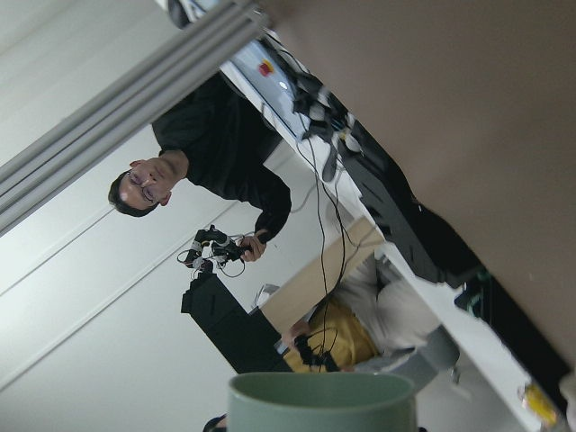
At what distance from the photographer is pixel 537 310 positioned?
0.56m

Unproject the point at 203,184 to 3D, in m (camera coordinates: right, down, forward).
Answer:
(-0.348, -0.138, 1.720)

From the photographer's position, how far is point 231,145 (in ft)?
5.50

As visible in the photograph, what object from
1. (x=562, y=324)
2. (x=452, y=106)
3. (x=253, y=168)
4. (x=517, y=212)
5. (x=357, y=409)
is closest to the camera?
(x=357, y=409)

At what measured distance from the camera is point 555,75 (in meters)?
0.31

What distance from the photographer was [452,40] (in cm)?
36.7

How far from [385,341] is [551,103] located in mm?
1365

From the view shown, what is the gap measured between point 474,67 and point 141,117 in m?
0.42

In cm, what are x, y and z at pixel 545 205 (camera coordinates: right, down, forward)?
(25.5, -1.3, 41.3)

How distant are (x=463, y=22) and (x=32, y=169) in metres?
0.53

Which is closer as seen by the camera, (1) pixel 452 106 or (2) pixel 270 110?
(1) pixel 452 106

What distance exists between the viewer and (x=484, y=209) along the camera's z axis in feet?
1.65

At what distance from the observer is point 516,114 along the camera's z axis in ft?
1.20

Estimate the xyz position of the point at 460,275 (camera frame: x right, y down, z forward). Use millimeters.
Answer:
(260, 87, 632)

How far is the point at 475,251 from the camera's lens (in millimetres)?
590

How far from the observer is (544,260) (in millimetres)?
474

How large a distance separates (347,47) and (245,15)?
0.561 ft

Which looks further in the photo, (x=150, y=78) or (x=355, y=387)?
(x=150, y=78)

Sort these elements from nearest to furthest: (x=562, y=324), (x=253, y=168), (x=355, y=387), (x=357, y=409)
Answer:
(x=357, y=409)
(x=355, y=387)
(x=562, y=324)
(x=253, y=168)

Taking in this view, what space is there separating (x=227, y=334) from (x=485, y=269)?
0.73 meters

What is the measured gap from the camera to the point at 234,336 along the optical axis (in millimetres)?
1142

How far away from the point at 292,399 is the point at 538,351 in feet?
1.77

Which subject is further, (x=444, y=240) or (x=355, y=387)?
(x=444, y=240)
